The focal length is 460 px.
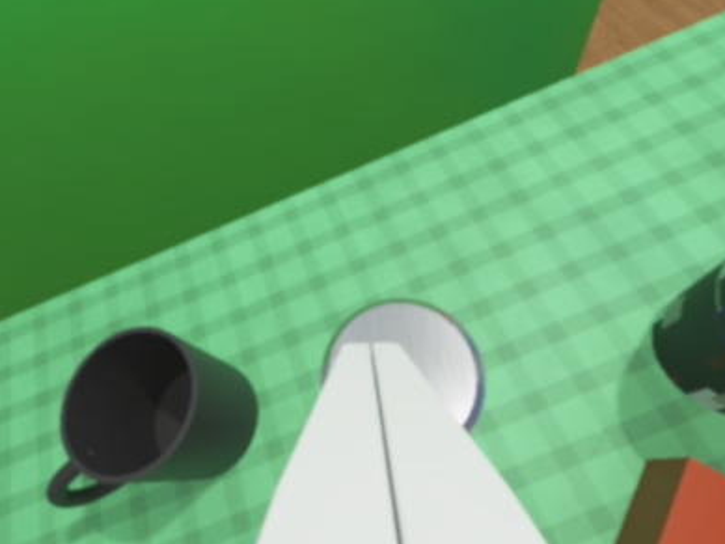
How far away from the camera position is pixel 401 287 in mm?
330

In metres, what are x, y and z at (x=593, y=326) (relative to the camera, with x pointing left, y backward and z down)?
(-0.143, -0.304, 0.033)

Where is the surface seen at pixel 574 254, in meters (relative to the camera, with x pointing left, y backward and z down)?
(-0.142, -0.323, -0.013)

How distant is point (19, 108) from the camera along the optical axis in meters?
0.43

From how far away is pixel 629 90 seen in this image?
1.208 ft

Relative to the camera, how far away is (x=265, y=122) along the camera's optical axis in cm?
58.1

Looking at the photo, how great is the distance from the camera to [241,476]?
0.968 ft

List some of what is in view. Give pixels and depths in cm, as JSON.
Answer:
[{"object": "mug", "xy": [146, 416], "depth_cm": 30.1}, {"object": "block", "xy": [694, 539], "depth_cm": 21.8}]

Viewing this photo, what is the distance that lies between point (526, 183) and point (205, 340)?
0.869ft

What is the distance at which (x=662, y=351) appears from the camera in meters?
0.28

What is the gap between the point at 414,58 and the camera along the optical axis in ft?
1.93

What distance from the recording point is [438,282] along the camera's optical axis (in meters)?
0.33

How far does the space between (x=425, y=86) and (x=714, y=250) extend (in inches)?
17.13
